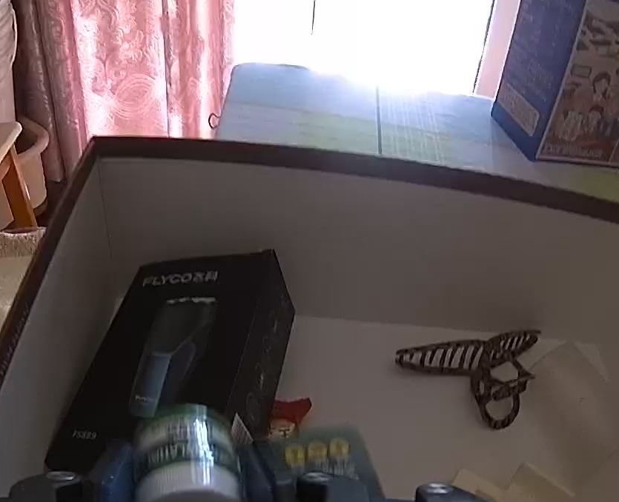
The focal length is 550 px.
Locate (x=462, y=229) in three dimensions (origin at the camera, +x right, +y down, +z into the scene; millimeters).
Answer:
(83, -13, 291)

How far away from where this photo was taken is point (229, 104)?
0.524 metres

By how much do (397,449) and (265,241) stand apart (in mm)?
131

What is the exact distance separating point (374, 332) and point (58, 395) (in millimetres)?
190

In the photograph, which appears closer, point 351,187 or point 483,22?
point 351,187

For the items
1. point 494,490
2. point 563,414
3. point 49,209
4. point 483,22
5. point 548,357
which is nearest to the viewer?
point 494,490

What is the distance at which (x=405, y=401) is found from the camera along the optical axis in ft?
0.989

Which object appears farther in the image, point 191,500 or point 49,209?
point 49,209

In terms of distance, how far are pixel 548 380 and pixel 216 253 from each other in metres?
0.222

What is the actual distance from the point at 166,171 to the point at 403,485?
0.199 metres

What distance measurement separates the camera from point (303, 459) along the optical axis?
15.8cm

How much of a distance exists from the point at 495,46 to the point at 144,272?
64.67 inches

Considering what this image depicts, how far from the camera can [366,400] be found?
0.978 feet

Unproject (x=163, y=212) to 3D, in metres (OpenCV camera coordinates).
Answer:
(-0.074, -0.021, 0.274)

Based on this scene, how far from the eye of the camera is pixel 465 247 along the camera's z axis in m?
0.300

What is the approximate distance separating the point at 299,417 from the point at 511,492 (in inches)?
4.58

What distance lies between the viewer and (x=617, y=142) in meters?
0.541

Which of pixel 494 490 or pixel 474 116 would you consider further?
pixel 474 116

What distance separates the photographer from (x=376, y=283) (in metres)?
0.316

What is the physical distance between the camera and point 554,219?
0.938 feet

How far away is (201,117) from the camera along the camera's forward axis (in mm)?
1537

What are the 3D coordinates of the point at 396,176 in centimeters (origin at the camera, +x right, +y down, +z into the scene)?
(4.4, -3.7, 27.1)

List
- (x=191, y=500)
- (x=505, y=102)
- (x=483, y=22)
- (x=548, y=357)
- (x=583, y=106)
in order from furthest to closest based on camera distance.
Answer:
(x=483, y=22), (x=505, y=102), (x=583, y=106), (x=548, y=357), (x=191, y=500)
